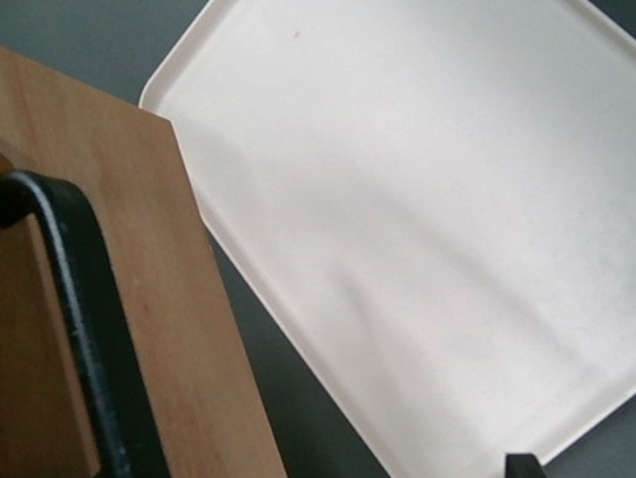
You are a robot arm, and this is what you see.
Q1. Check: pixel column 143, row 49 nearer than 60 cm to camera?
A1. yes

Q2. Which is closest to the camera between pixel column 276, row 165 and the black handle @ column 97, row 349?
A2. the black handle @ column 97, row 349

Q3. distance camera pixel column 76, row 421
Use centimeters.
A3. 16 cm

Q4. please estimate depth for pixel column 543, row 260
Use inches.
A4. 13 in

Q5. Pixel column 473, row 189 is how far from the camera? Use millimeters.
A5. 360 mm

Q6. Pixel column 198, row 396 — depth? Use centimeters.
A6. 21 cm

